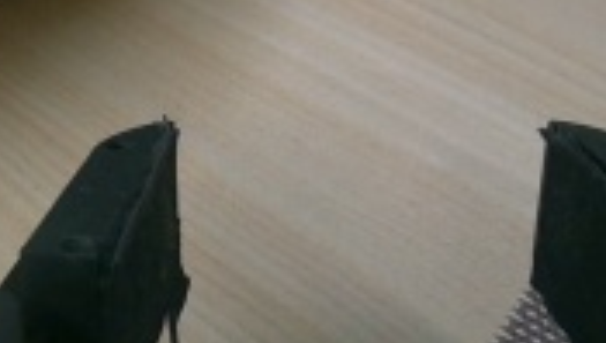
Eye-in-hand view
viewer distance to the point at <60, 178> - 15.5 cm
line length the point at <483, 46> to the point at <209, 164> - 6.3 cm
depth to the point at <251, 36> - 17.0 cm
